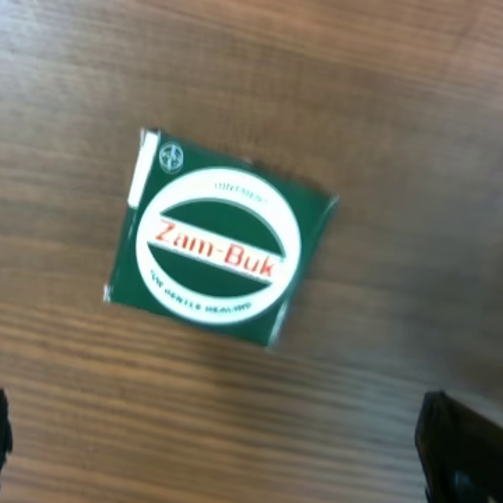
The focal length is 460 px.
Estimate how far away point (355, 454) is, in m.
0.225
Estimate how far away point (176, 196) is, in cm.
14.9
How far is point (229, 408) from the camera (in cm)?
21.2
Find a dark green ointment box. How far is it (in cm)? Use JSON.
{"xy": [225, 222], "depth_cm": 15.2}
